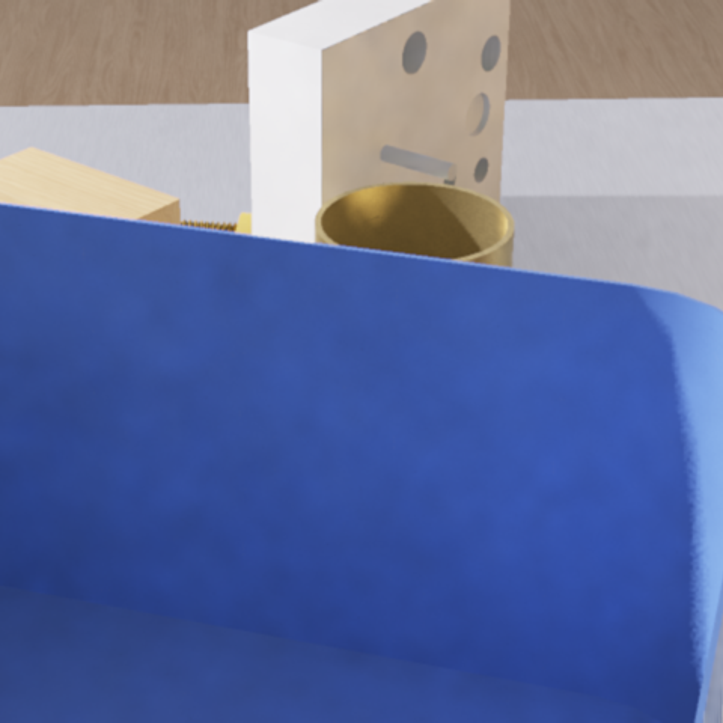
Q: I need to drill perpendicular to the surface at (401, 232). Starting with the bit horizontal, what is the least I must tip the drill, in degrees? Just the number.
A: 0
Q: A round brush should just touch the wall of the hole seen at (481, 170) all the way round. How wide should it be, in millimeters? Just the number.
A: 15
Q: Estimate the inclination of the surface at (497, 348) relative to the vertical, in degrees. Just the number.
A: 0
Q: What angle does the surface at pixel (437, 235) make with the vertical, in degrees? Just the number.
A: 0
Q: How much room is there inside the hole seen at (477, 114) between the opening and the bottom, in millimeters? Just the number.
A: 4
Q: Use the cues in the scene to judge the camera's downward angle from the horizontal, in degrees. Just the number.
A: 29
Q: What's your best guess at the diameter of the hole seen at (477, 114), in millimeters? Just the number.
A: 25
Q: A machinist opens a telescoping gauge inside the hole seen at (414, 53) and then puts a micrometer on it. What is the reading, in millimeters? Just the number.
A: 23
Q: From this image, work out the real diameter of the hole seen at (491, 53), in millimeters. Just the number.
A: 21
